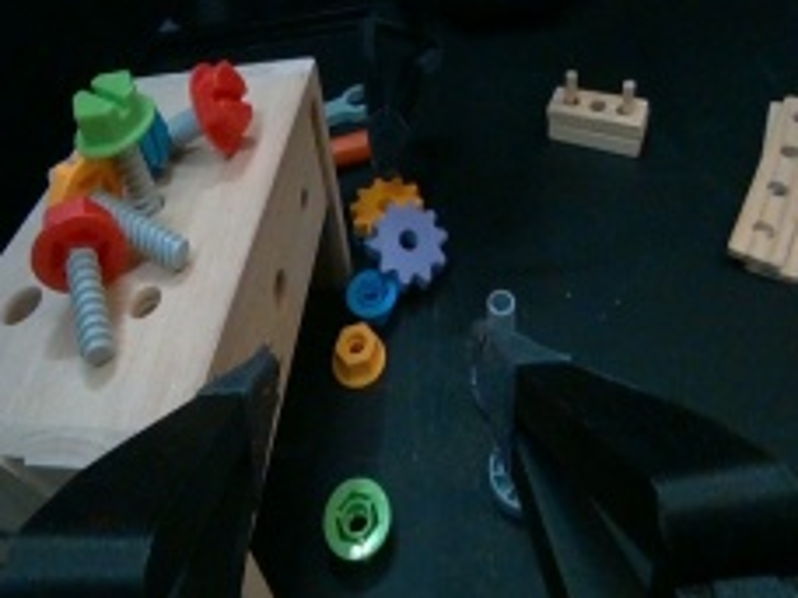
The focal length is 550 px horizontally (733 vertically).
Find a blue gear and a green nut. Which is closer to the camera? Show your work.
Blue gear: pixel (372, 288), depth ≈ 37.4 cm
Green nut: pixel (355, 526), depth ≈ 27.9 cm
Depths: 27.9 < 37.4
Answer: green nut
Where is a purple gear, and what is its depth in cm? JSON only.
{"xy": [404, 246], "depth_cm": 39.7}
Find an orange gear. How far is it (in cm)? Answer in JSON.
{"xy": [372, 197], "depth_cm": 41.6}
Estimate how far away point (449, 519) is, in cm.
28.1
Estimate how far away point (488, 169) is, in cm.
44.1
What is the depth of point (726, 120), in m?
0.429
